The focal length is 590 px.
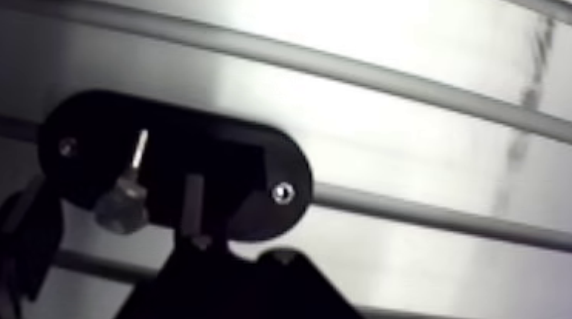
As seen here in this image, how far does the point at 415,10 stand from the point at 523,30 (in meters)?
0.050

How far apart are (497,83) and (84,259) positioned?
0.616ft

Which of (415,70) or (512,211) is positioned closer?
(415,70)

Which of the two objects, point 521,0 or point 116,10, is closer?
point 116,10

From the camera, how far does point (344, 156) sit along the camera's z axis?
0.762ft

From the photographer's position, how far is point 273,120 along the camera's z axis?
22.5 cm

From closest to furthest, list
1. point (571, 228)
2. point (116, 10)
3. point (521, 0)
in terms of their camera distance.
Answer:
point (116, 10) < point (521, 0) < point (571, 228)

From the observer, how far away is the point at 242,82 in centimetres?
21.9

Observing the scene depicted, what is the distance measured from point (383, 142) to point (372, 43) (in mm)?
39

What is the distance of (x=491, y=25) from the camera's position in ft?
0.746

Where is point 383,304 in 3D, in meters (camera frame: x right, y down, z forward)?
(0.043, 0.063, 0.253)

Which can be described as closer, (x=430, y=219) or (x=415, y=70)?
(x=415, y=70)

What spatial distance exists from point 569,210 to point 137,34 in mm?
206

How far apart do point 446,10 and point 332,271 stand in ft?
0.382

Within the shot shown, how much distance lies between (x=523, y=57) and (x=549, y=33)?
0.017 metres

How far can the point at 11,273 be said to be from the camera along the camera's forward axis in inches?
4.86

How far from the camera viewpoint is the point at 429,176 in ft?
0.786

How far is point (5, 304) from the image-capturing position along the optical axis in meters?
0.115

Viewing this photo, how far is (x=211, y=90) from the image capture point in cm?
21.8

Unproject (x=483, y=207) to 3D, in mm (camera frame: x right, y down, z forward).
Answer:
(86, 21, 247)

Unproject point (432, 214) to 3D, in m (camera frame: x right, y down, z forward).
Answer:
(0.064, 0.024, 0.252)

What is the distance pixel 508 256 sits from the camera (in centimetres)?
25.7

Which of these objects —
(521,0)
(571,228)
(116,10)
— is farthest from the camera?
(571,228)
